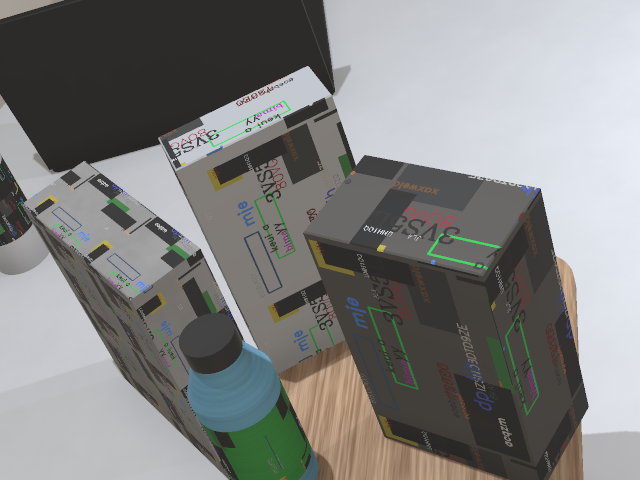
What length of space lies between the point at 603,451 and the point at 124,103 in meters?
0.636

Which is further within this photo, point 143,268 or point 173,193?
point 173,193

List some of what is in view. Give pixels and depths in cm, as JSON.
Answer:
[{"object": "laptop", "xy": [146, 67], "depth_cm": 125.8}, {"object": "bottle", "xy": [243, 404], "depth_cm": 63.8}]

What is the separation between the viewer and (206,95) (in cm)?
129.4

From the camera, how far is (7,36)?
1210 millimetres

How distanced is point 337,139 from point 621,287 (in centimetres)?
41.0

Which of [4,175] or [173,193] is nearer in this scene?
[4,175]

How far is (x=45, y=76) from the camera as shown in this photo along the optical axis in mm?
1253

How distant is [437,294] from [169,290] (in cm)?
32.2

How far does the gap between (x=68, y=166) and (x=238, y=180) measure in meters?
0.713

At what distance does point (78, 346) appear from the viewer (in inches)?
44.98

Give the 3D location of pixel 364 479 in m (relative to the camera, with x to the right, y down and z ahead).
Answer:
(0.025, 0.133, 0.692)

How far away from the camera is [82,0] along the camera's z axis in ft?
3.897

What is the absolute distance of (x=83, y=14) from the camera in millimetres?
1200

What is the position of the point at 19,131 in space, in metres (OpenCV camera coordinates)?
(-0.347, -0.125, 1.441)

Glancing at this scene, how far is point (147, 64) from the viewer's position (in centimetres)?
125.5

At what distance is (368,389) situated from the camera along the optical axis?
679 mm

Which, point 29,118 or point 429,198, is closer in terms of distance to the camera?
point 429,198
